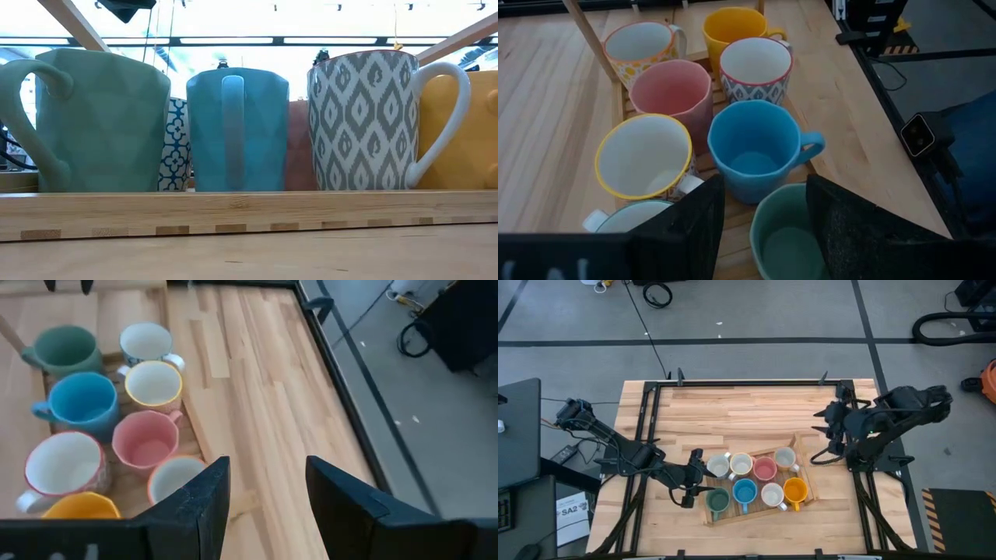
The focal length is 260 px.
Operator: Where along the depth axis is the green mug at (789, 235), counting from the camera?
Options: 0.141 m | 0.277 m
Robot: 0.277 m
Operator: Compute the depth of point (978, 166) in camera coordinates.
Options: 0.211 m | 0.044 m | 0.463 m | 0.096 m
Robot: 0.463 m
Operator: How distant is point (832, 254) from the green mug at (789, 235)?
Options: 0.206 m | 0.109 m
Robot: 0.206 m
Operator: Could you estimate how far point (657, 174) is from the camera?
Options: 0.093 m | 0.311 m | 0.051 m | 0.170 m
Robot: 0.311 m
